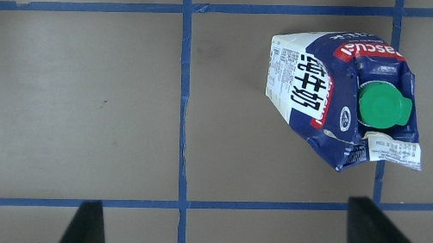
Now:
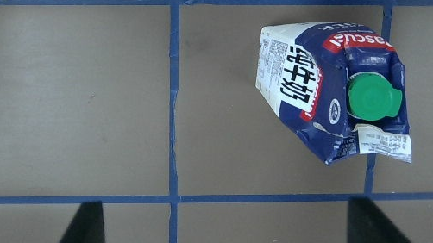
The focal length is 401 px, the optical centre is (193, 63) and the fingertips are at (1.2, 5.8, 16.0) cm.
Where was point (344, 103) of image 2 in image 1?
[354, 111]
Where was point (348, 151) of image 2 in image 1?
[359, 158]
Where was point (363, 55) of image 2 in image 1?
[374, 64]
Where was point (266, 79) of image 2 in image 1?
[277, 87]
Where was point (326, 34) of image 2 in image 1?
[337, 43]
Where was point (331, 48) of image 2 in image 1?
[342, 57]
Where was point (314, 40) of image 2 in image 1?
[325, 49]
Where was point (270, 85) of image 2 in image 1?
[280, 93]
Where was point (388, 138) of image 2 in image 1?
[398, 146]
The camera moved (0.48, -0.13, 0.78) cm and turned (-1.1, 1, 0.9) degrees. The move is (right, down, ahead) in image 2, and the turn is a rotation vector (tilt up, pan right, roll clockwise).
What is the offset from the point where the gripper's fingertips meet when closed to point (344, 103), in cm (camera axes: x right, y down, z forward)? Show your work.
In image 1: (354, 111)
Lens distortion: small
Corrected for the turn = (354, 111) rotated by (1.1, -1, -0.9) degrees = (346, 100)
Parallax in y = 100 − 103 = -3 px, too small to triangulate
Depth by eye ≈ 26.4 cm
Right of the camera = (x − centre x) × depth ÷ focal length = (344 − 193) × 26.4 ÷ 401 = 9.9 cm
Down from the camera = (y − centre y) × depth ÷ focal length = (103 − 63) × 26.4 ÷ 401 = 2.6 cm
Offset = (right, down, depth) − fingertips = (9.9, 2.6, 26.4) − (1.2, 5.8, 16.0) = (8.7, -3.2, 10.4) cm
Would the fingertips close on that exact spot? no
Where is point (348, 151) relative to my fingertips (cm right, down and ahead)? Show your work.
In image 1: (359, 158)
Lens distortion: small
Corrected for the turn = (359, 158) rotated by (1.1, -1, -0.9) degrees = (352, 147)
Parallax in x = 352 − 348 = 4 px, too small to triangulate
Depth by eye ≈ 26.4 cm
Right of the camera = (x − centre x) × depth ÷ focal length = (348 − 193) × 26.4 ÷ 401 = 10.2 cm
Down from the camera = (y − centre y) × depth ÷ focal length = (151 − 63) × 26.4 ÷ 401 = 5.8 cm
Offset = (right, down, depth) − fingertips = (10.2, 5.8, 26.4) − (1.2, 5.8, 16.0) = (9.0, 0.0, 10.4) cm
Would the fingertips close on that exact spot? no
